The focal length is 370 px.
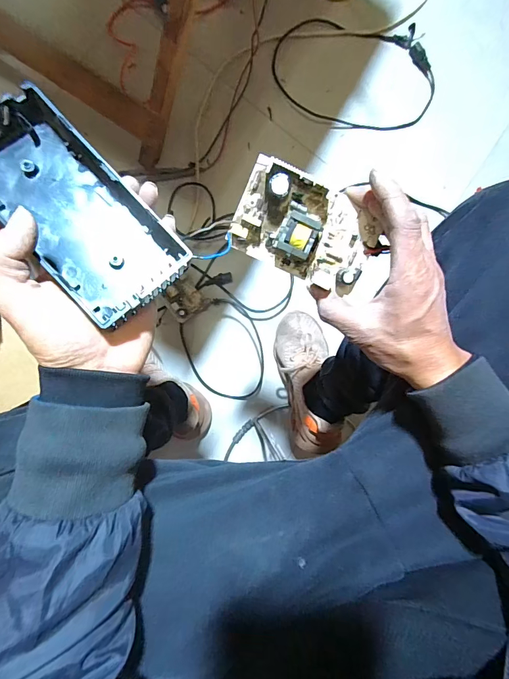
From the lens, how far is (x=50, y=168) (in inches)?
11.11

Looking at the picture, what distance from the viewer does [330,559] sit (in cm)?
33.0

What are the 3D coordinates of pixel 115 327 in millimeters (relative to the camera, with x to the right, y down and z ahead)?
(-104, -9, 274)

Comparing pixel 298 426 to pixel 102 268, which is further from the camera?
pixel 298 426

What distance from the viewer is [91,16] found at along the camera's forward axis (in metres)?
0.701

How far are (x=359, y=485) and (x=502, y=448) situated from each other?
12.7cm

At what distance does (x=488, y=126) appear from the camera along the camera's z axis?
82.5 cm

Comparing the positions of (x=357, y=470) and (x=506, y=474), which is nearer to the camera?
(x=506, y=474)

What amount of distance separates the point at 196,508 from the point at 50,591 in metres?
0.132

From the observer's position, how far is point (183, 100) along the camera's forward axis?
728 millimetres

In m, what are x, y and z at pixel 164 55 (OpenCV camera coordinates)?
(-0.135, -0.427, 0.553)

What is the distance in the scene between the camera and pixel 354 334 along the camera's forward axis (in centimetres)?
30.7

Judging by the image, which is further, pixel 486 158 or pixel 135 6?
pixel 486 158

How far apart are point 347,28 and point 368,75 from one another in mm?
101

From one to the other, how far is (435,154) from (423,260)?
70.1 cm

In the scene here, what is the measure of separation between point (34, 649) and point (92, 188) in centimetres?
31.2

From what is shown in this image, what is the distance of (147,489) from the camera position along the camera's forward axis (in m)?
0.324

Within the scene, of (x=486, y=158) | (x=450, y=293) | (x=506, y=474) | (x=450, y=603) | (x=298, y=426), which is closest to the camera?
(x=506, y=474)

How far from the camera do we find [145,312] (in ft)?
0.985

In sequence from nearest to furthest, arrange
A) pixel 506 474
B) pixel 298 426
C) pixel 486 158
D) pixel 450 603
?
pixel 506 474
pixel 450 603
pixel 298 426
pixel 486 158

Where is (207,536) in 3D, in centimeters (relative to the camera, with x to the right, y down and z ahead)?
(-4.2, 17.6, 32.8)

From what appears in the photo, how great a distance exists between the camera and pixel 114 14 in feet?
2.330

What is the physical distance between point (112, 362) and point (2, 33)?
717 mm
